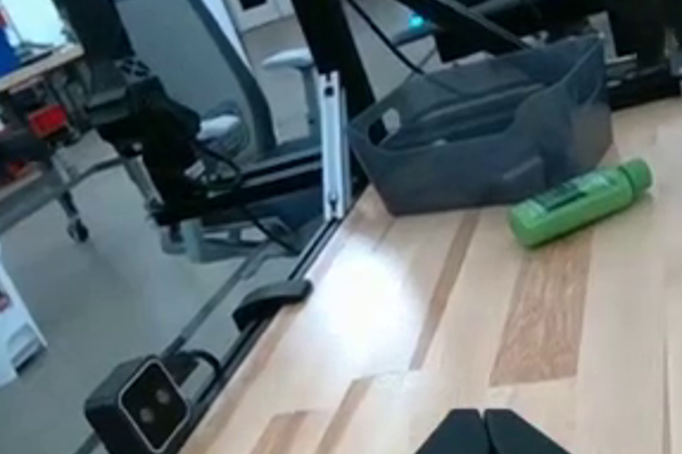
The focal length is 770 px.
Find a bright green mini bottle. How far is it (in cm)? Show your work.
Location: (607, 188)
Edges: (515, 230), (649, 170)
Size in pixels = √((649 - 515)² + (230 - 170)²) = 147 px
Physical size ≈ 10.3 cm
Depth = focal length · physical size / size in pixels = 770 · 10.3 / 147 = 54.0 cm
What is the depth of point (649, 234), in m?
0.487
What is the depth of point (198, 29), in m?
2.197
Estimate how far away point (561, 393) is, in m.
0.377
